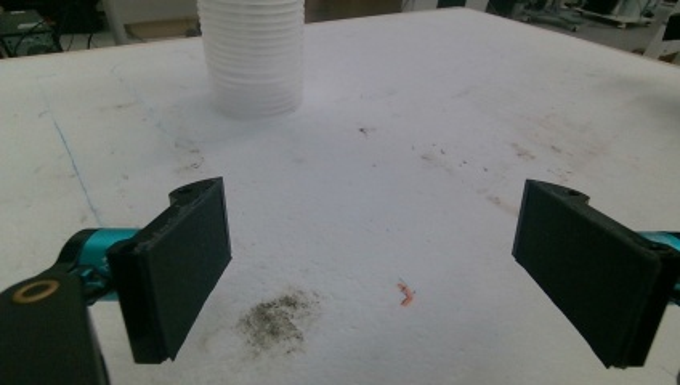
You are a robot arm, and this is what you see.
1. The point at column 505, row 260 is it farther from camera than the point at column 541, row 276?
A. No
B. Yes
B. Yes
2. I want to know how far the point at column 505, row 260 is from the small orange scrap at column 406, row 294.
A. 1 inch
B. 8 inches
C. 4 inches
D. 2 inches
D. 2 inches
3. Work out how far the small orange scrap at column 406, row 294 is from the camera's viewpoint.
A. 6 inches
B. 3 inches
A. 6 inches
